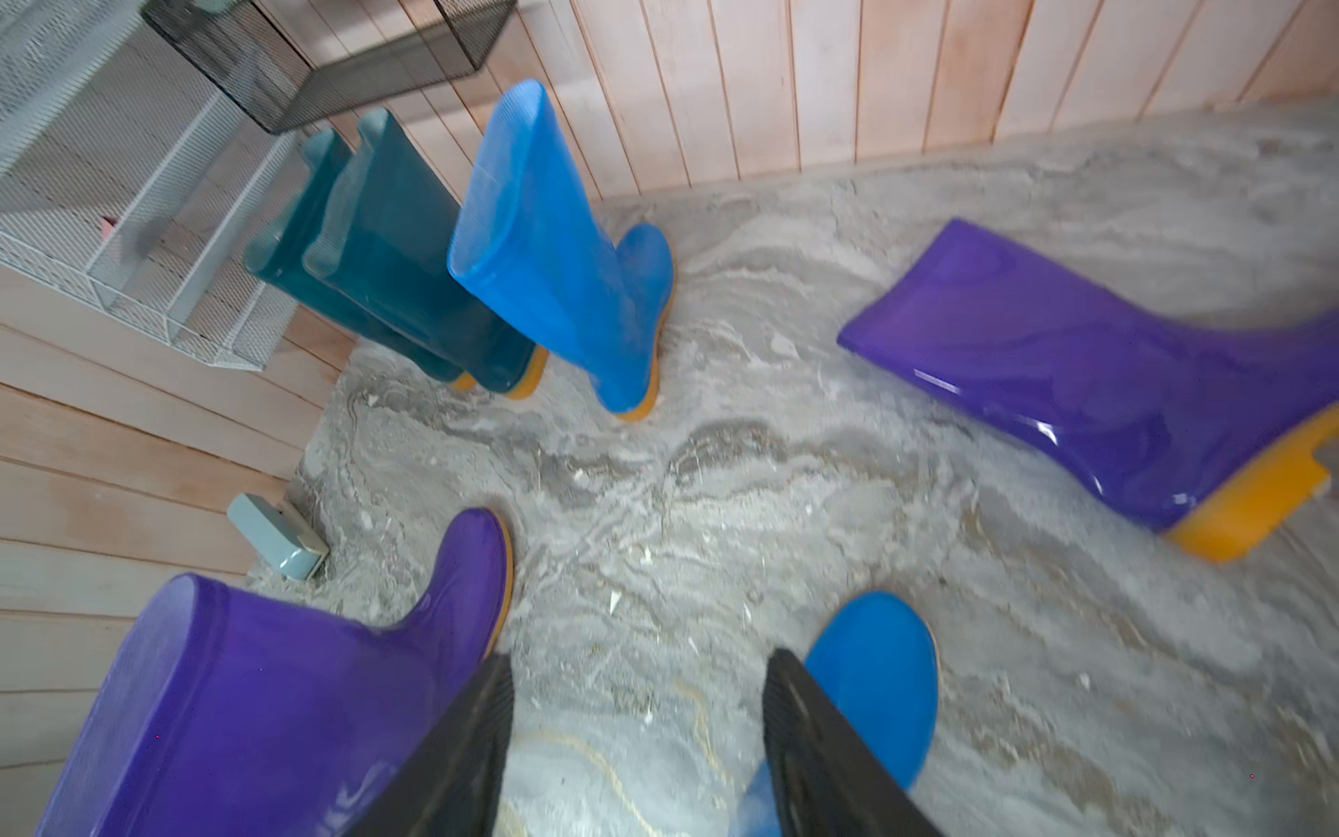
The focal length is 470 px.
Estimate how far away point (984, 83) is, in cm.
46.2
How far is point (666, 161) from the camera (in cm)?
62.4
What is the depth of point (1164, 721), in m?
0.29
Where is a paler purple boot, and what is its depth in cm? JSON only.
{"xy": [254, 688], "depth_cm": 27.0}
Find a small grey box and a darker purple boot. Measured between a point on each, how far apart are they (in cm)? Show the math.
Small grey box: at (280, 533), depth ≈ 57.4 cm
Darker purple boot: at (1088, 383), depth ≈ 33.9 cm
Difference in the image plane ≈ 78.2 cm
Depth difference = 57.4 − 33.9 = 23.5 cm
Distance = √(difference in the image plane² + depth difference²) = √(78.2² + 23.5²) = 81.7 cm
